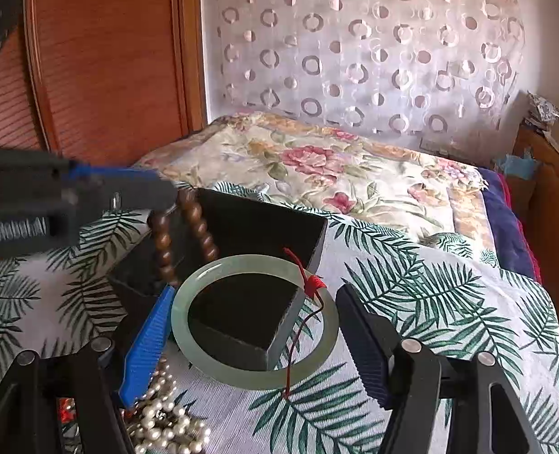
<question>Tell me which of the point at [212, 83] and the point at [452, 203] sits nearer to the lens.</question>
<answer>The point at [452, 203]</answer>
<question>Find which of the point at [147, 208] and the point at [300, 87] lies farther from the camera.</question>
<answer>The point at [300, 87]</answer>
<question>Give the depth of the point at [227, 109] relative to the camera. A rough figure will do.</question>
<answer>Around 2.1 m</answer>
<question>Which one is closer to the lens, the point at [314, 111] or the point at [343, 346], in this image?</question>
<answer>The point at [343, 346]</answer>
